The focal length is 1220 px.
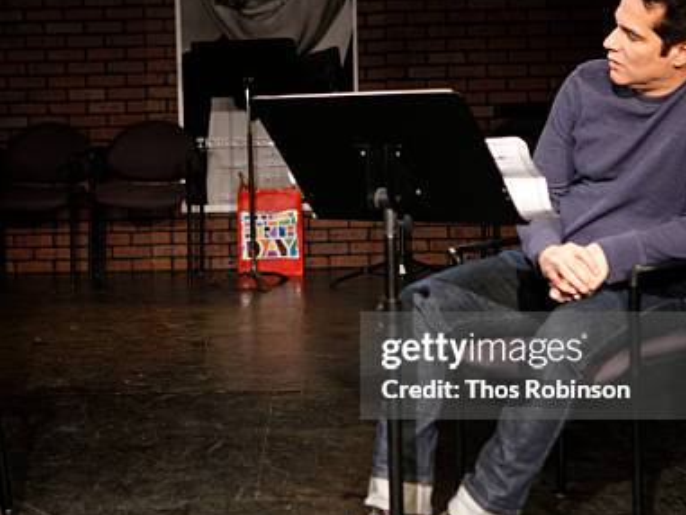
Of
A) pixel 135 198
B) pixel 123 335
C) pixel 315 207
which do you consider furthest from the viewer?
pixel 135 198

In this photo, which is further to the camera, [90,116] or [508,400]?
[90,116]

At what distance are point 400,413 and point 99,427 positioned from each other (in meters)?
1.57

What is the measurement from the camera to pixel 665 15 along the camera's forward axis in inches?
106

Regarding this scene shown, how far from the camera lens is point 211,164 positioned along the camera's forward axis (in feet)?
23.6

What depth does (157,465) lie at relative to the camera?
3.27 metres

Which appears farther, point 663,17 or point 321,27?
point 321,27

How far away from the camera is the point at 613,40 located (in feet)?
9.02

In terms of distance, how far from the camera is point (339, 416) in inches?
147

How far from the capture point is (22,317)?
18.2ft

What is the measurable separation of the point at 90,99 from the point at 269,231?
1375 mm

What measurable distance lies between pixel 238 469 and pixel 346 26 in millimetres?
4392

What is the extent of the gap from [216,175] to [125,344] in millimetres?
2492

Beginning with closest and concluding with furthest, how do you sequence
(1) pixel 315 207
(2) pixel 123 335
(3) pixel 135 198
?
(1) pixel 315 207 → (2) pixel 123 335 → (3) pixel 135 198

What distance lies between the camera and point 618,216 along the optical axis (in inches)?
110

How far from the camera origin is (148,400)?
3.96 meters

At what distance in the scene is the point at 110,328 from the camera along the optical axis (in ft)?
17.2

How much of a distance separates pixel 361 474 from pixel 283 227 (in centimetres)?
379

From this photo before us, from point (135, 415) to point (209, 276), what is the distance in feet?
10.3

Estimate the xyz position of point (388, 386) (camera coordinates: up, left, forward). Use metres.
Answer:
(-0.25, -0.09, 2.35)

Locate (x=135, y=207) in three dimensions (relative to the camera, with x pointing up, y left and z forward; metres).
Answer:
(0.27, 1.14, 6.66)

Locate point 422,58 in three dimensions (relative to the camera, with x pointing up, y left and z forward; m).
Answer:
(1.18, -0.47, 7.25)

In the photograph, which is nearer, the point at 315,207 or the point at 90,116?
the point at 315,207
